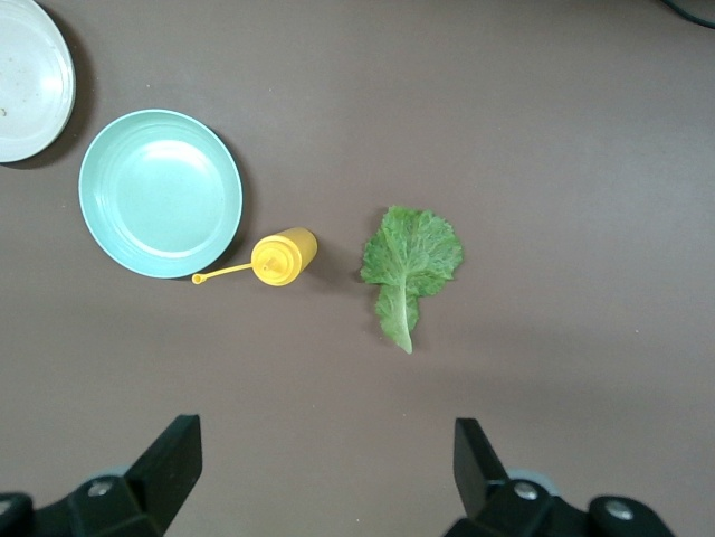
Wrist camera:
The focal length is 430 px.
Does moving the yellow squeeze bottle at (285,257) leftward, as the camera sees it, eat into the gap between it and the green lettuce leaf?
no
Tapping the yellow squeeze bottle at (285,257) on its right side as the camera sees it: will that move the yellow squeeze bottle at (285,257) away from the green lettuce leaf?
yes
